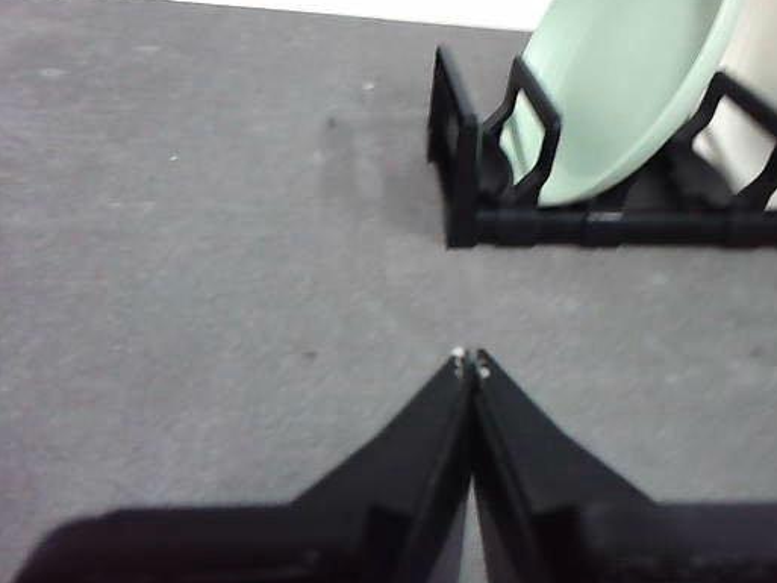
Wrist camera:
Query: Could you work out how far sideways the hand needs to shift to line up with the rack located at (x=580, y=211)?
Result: 0.063 m right
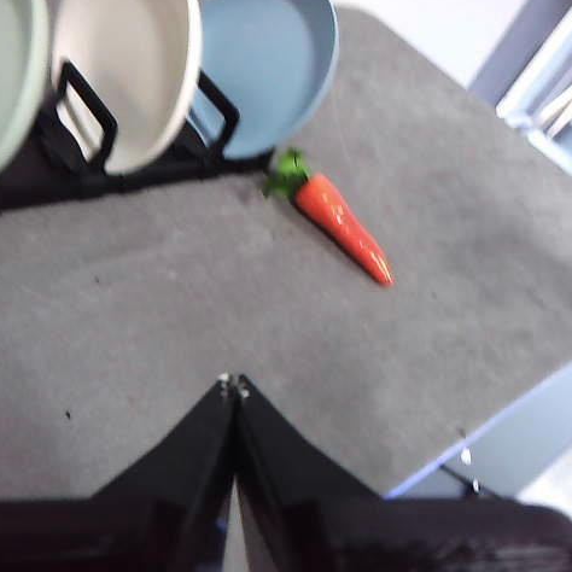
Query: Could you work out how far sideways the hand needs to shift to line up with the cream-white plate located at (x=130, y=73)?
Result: 0.093 m left
